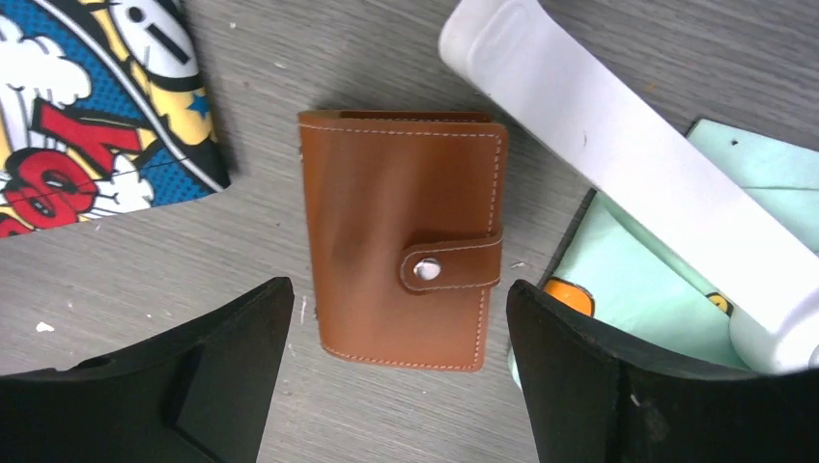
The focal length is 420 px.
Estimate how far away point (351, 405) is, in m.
0.226
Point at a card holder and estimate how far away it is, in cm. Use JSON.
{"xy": [405, 169], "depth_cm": 14.1}
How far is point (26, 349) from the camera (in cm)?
23.8
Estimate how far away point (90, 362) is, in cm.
7.5
